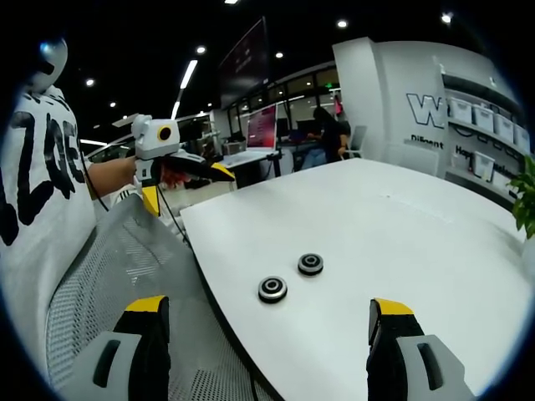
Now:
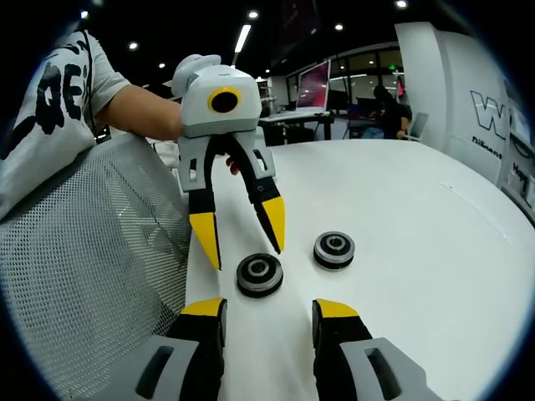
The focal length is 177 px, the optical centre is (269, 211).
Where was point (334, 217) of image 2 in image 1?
[303, 243]
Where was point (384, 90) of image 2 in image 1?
[323, 111]
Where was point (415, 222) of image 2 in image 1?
[360, 233]
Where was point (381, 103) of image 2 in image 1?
[321, 123]
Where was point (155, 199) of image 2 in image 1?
[167, 254]
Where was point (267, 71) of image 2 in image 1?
[209, 105]
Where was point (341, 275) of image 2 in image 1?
[318, 277]
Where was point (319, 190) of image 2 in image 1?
[286, 225]
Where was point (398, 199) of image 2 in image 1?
[345, 219]
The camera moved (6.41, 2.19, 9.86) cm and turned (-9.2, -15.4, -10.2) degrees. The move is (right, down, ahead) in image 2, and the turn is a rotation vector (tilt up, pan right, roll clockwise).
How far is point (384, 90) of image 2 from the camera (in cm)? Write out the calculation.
Same point in image 1: (323, 111)
Lens distortion: too large to triangulate
Depth ≈ 142.9 cm
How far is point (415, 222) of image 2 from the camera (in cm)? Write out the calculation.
Same point in image 1: (360, 233)
Lens distortion: too large to triangulate
Depth ≈ 20.1 cm
